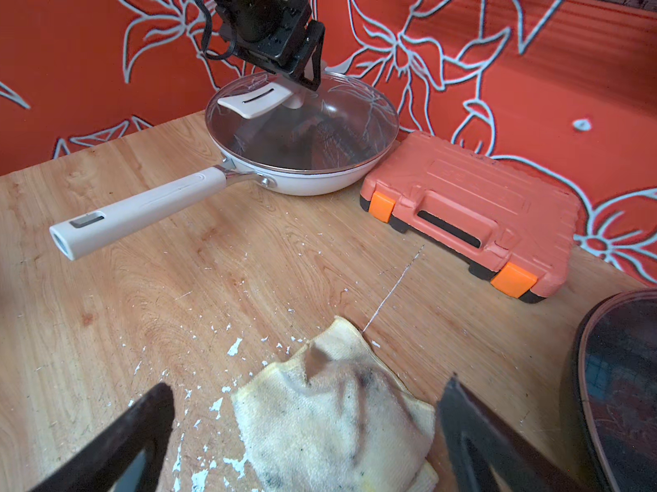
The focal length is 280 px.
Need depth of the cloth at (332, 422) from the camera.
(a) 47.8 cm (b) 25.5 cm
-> (b)
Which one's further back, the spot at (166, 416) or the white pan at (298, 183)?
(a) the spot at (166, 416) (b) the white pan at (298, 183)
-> (b)
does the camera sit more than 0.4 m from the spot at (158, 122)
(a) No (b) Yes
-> (b)
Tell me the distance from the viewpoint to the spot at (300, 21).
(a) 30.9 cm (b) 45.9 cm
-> (a)
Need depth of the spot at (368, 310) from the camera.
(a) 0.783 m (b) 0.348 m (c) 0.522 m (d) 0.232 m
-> (b)
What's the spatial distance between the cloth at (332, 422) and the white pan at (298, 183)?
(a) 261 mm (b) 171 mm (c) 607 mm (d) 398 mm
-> (a)
